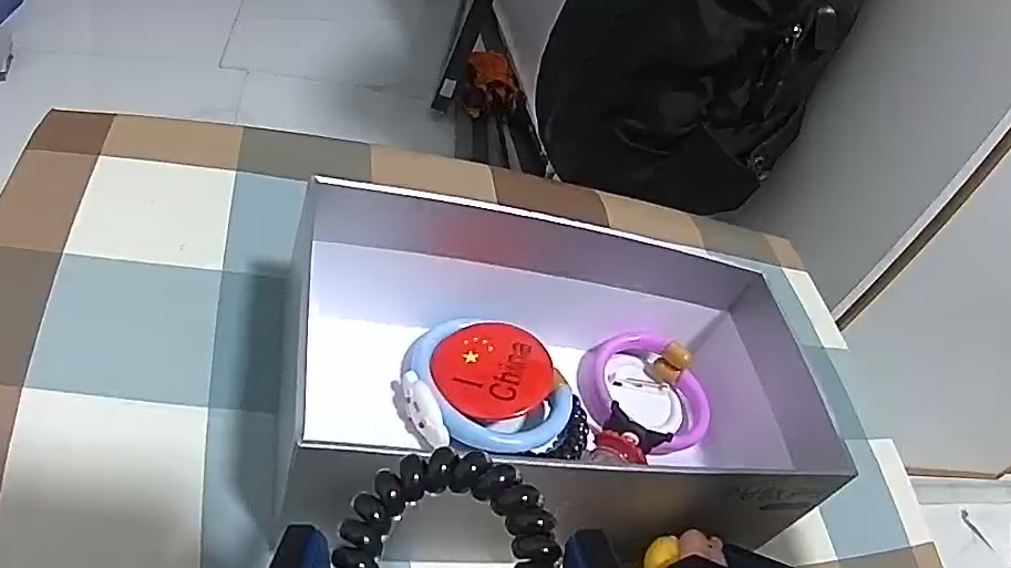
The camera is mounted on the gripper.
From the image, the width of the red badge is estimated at 4 cm.
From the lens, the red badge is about 24 cm away.
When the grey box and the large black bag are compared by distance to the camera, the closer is the grey box.
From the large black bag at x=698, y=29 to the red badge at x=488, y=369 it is 38 cm.
